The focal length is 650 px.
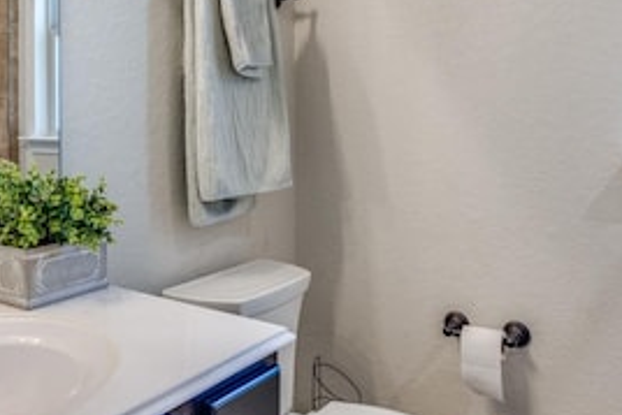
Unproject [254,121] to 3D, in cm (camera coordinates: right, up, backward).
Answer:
(-16, 23, -166)

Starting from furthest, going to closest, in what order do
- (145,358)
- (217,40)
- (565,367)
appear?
1. (565,367)
2. (217,40)
3. (145,358)

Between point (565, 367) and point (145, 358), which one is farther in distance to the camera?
point (565, 367)

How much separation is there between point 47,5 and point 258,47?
1.85 feet

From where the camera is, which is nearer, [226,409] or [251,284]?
[226,409]

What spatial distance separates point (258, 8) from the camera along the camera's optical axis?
1609mm

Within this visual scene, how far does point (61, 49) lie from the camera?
1229 millimetres

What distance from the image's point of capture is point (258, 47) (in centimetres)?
159

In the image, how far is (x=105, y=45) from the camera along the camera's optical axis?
133 centimetres

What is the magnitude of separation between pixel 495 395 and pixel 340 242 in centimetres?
57

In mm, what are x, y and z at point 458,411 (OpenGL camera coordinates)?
(376, -541, -1941)

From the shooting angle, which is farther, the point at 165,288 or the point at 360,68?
the point at 360,68

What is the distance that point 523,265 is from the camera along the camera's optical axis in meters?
1.80

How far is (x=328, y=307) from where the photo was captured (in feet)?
6.82

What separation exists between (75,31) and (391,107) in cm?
96

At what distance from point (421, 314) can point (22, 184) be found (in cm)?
121

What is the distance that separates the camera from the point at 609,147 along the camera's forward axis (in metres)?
1.68

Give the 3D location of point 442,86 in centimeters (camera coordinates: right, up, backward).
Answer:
(34, 34, -183)

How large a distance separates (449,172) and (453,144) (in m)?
0.08

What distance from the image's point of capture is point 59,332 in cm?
99

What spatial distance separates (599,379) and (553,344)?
0.12 metres

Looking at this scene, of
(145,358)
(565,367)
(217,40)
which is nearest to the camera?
(145,358)

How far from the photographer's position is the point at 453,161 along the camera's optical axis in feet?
6.05
